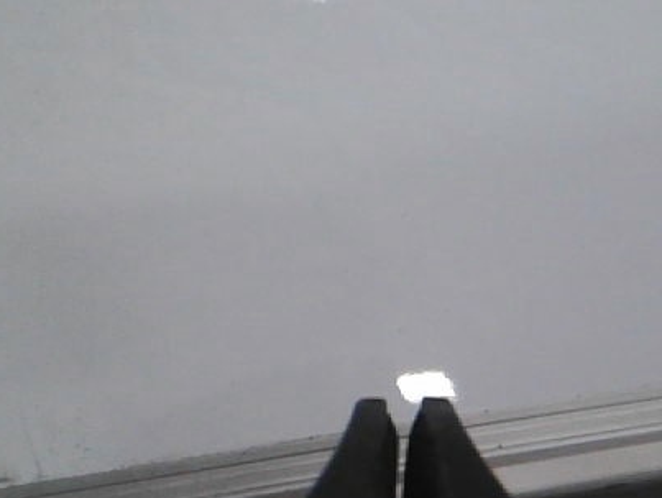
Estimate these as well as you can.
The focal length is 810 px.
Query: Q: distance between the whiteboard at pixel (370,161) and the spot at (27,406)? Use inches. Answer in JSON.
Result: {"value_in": 3.4}
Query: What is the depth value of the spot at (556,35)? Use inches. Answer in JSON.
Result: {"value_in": 7.0}
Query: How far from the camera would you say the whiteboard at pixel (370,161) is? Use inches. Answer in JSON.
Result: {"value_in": 6.9}
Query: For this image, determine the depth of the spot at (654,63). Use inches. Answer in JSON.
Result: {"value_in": 6.9}
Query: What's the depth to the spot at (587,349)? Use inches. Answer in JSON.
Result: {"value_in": 6.7}
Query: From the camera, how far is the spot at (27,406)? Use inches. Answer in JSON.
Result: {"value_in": 6.7}
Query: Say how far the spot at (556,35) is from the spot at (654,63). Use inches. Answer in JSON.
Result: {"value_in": 0.9}
